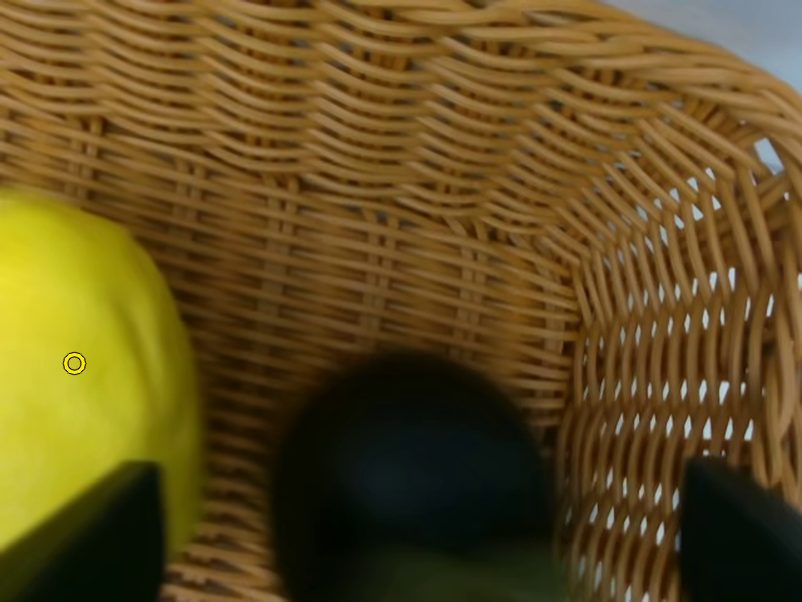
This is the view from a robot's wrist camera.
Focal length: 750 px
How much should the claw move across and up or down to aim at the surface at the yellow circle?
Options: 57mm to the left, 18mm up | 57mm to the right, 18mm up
57mm to the left, 18mm up

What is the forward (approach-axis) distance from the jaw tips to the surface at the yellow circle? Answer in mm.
12mm.

